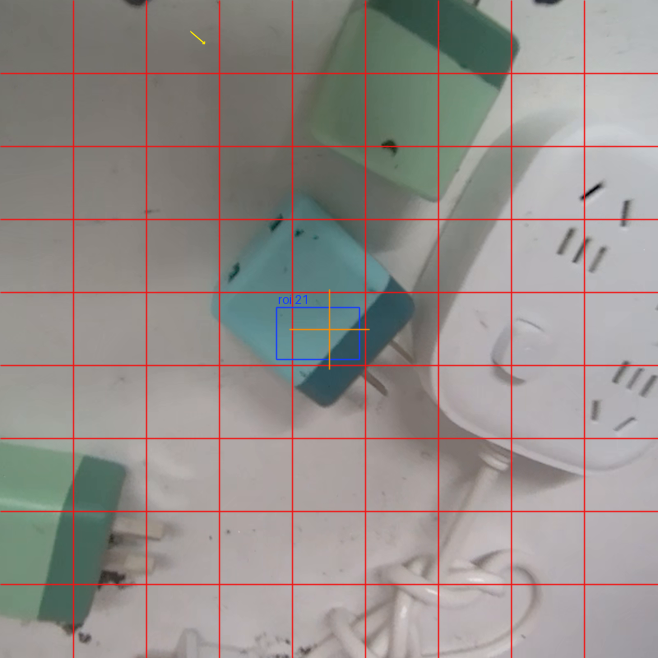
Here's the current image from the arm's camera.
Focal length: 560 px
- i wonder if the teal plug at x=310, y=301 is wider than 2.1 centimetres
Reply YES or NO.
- YES
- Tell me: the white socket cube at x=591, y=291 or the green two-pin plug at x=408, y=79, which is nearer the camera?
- The green two-pin plug
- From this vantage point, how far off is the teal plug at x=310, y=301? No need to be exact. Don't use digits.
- Fifteen centimetres
